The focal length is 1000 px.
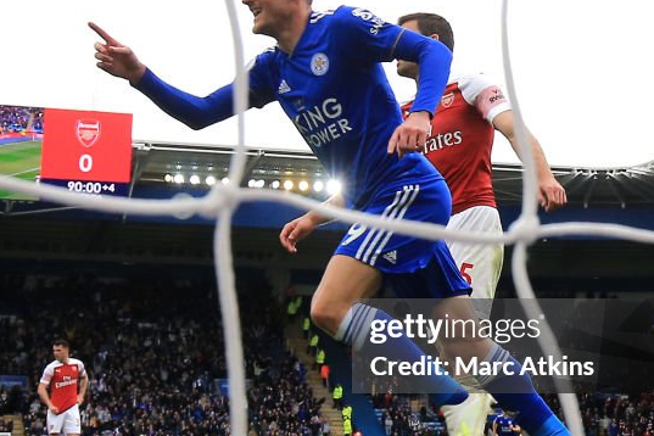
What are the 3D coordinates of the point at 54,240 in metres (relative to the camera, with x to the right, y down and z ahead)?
(-7.04, 0.58, 25.27)

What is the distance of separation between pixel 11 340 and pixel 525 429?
69.2 ft

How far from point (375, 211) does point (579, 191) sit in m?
21.9

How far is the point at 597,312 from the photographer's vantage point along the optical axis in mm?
22157

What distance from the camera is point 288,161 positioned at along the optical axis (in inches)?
884

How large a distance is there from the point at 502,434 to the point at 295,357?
596 centimetres

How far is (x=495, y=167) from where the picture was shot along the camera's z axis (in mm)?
21592

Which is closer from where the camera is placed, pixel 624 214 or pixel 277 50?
pixel 277 50

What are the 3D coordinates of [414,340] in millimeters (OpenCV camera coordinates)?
(392, 553, 4581)

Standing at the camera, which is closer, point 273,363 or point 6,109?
point 6,109

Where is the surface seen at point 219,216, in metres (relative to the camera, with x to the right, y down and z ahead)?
(-0.20, 0.00, 1.85)

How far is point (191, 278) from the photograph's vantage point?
87.5 ft

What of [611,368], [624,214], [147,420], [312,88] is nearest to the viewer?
[312,88]

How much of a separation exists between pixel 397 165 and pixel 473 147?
3.81 ft

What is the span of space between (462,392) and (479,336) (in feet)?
0.93

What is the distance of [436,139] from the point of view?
4907mm

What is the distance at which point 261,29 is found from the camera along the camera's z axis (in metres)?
3.60

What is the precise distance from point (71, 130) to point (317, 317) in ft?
52.1

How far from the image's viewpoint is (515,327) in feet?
21.6

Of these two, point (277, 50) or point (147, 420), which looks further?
point (147, 420)

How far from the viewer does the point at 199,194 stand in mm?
24600

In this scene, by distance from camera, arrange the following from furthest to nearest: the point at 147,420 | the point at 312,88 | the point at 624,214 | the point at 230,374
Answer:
the point at 624,214 > the point at 147,420 > the point at 312,88 > the point at 230,374

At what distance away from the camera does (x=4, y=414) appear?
21.5 m
